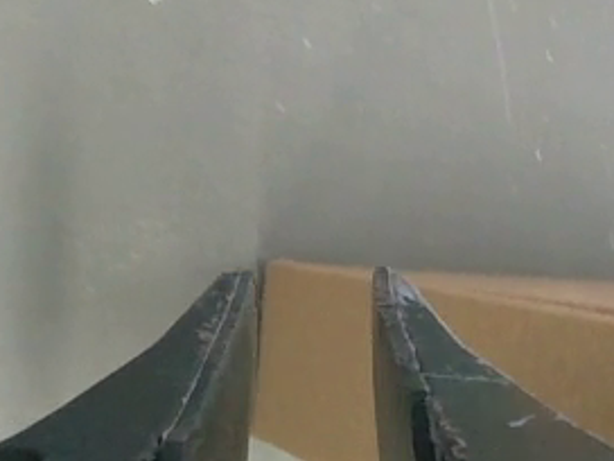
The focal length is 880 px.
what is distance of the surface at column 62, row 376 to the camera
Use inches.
10.6 inches
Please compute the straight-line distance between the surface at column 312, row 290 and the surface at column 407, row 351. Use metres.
0.180 metres
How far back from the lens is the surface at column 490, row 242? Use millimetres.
379 millimetres
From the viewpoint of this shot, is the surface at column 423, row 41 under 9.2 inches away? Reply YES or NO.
NO
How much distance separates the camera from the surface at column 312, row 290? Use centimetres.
28.5 centimetres
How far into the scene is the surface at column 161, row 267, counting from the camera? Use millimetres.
288 millimetres
